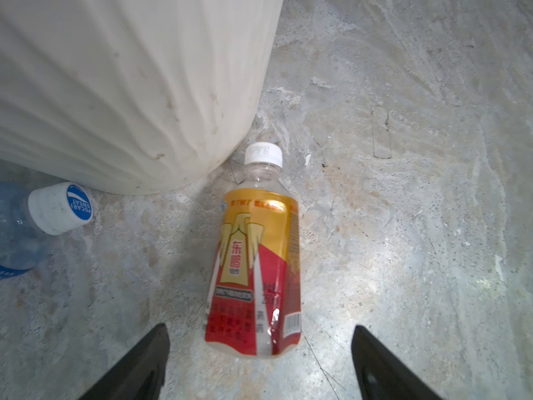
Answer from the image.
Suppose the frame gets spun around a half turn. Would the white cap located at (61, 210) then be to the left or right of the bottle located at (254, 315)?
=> right
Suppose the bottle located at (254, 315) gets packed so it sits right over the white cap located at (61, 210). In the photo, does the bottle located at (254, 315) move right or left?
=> left
